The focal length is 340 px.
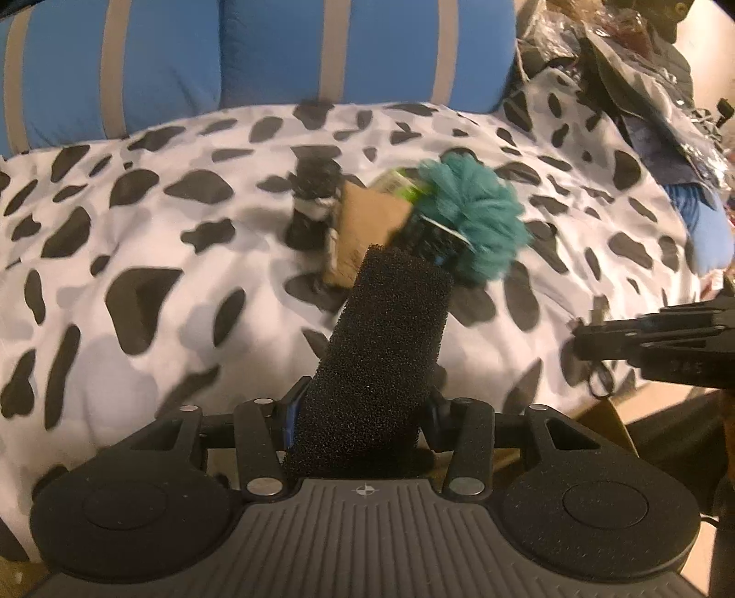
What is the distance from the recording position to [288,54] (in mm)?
457

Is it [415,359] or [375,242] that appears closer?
[415,359]

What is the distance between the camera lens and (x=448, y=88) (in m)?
0.569

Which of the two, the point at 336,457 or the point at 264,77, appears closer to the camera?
the point at 336,457

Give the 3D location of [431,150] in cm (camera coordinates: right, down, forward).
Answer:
(10.2, -24.1, 48.2)

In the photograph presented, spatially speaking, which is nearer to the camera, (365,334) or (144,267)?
(365,334)

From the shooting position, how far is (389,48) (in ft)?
1.600

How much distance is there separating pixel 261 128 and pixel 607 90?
701mm

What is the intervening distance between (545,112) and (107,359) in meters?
0.825

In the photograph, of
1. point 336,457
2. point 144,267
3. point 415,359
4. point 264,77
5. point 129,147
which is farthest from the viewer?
point 264,77

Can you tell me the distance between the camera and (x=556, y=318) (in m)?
0.325

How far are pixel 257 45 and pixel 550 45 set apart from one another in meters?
0.620

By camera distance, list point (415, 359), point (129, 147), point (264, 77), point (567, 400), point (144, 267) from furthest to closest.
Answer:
point (264, 77) → point (129, 147) → point (567, 400) → point (144, 267) → point (415, 359)

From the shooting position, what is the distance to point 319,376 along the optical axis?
0.122 metres

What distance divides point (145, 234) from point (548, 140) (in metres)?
0.723

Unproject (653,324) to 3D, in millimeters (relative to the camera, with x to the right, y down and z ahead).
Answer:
(195, 12, 169)

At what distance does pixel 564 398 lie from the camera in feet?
1.039

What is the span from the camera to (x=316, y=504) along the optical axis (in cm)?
5.6

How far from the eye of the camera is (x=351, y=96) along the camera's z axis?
541 millimetres

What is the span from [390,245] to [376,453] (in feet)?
0.726

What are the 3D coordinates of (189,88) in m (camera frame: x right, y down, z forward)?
(-0.292, -0.364, 0.430)

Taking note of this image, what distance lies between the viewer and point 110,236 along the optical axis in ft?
0.984

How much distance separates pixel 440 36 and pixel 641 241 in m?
0.520
